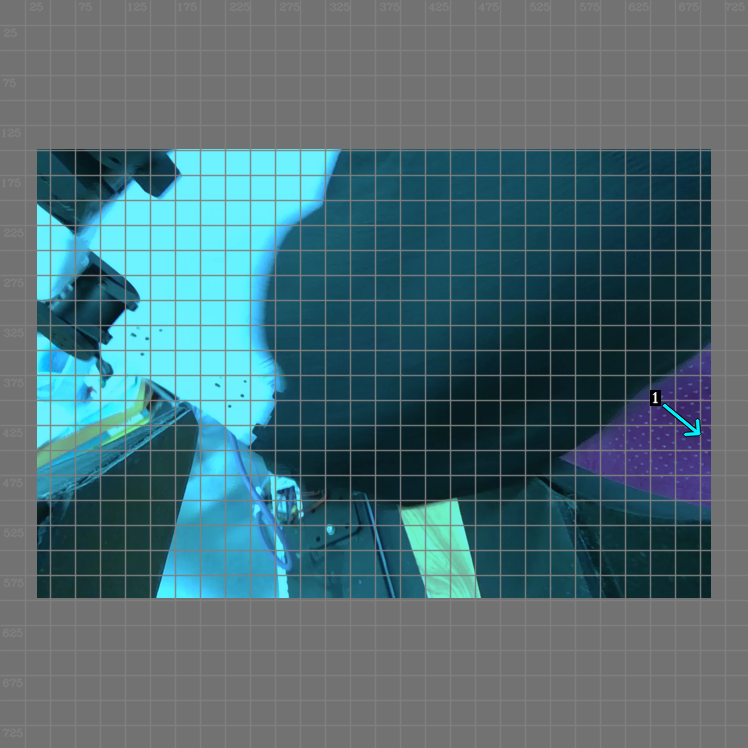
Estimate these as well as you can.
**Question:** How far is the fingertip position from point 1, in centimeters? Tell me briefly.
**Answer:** Right now, point 1 is 19.0 cm from the gripper tips.

